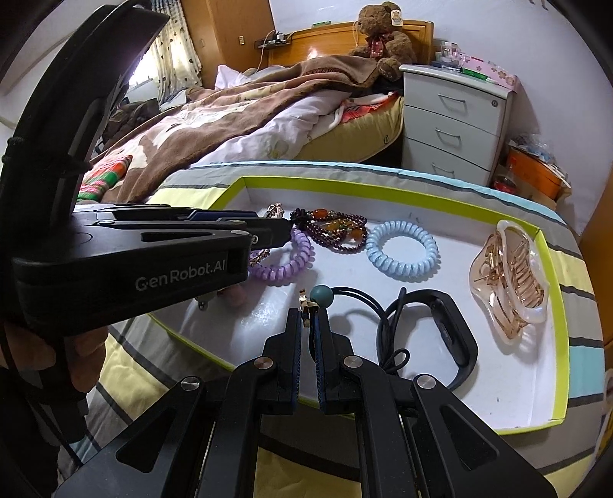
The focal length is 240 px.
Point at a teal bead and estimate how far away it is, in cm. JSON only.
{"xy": [321, 295], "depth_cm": 12.9}
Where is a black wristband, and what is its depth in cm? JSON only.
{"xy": [448, 329], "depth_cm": 11.1}
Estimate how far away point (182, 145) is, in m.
0.542
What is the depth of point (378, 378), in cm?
6.6
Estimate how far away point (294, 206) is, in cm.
21.2
